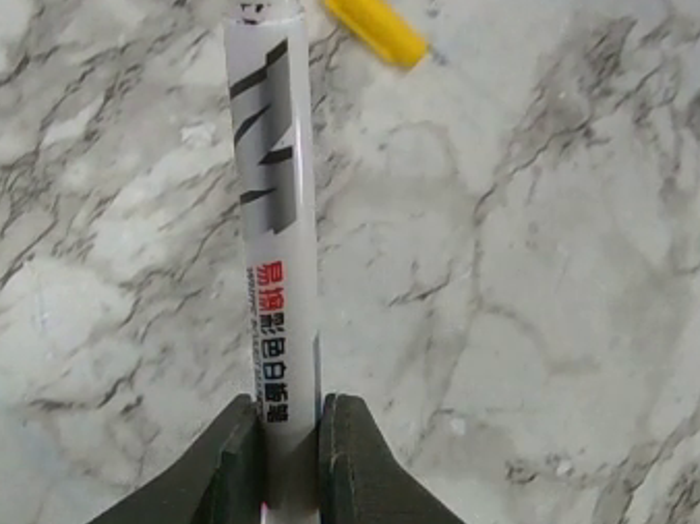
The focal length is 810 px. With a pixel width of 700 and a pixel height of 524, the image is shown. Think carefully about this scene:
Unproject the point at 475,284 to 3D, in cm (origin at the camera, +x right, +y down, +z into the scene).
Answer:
(4.3, 0.8, 28.0)

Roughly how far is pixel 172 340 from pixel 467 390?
0.328ft

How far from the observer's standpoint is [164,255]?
0.23 metres

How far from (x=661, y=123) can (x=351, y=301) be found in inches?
6.84

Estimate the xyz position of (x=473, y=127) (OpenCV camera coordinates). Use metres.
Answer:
(0.044, -0.048, 0.297)

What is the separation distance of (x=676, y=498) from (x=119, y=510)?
10.40 inches

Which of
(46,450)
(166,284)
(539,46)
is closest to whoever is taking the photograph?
(46,450)

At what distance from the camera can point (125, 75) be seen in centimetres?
23.9

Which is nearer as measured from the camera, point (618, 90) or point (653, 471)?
point (653, 471)

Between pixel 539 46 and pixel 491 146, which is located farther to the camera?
pixel 539 46

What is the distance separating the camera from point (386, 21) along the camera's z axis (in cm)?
27.7

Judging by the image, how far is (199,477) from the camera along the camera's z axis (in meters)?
0.10

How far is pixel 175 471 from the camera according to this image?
4.04 inches

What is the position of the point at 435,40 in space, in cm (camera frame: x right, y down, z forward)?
(3.1, -7.9, 29.9)

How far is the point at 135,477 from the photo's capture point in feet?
0.70

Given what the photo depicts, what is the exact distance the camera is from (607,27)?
0.34 meters

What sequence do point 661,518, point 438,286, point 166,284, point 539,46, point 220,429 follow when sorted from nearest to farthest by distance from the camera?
1. point 220,429
2. point 166,284
3. point 438,286
4. point 661,518
5. point 539,46

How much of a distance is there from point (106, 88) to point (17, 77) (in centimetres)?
2.4

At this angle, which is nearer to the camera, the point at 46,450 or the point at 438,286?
the point at 46,450

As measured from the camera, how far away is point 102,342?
8.53 inches

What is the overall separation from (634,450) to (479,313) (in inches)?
3.21

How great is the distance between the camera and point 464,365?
270 mm

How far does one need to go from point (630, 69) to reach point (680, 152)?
41mm
